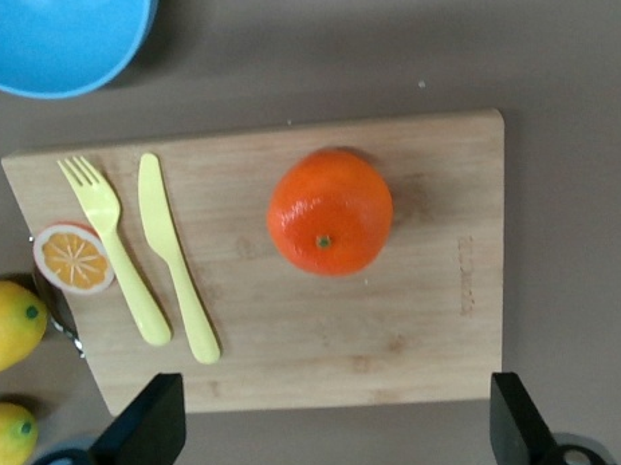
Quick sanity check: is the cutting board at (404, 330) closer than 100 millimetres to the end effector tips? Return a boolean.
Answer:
False
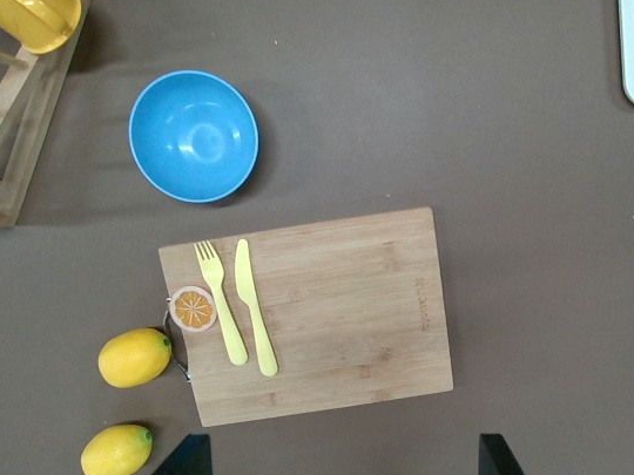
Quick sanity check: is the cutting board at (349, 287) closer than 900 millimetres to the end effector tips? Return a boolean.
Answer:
True
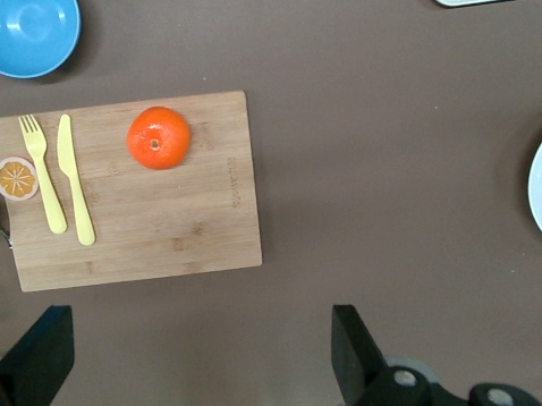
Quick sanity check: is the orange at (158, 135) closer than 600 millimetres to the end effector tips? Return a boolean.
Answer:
True
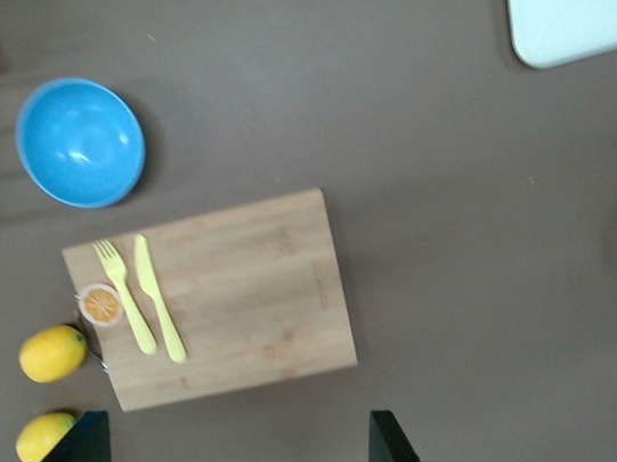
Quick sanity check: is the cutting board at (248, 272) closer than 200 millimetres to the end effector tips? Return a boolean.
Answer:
False
